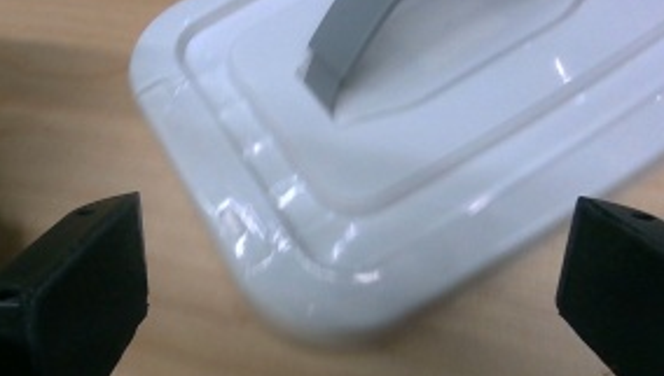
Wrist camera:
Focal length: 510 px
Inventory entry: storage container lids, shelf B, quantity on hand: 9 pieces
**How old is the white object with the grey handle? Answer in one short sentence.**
I can't tell its age from the photo.

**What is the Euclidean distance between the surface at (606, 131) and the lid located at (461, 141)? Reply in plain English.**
The lid located at (461, 141) lies at a distance from the surface at (606, 131) of about 4.8 cm.

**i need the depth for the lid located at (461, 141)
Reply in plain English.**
Measured from the camera, the lid located at (461, 141) is 18.0 cm away.

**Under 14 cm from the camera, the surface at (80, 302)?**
Yes.

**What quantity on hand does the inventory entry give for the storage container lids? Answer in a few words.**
9 pieces

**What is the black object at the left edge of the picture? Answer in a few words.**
A gripper finger

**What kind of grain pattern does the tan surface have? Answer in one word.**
Wood

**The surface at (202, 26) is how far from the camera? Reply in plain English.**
Looking through the camera, the surface at (202, 26) is about 21.8 cm away.

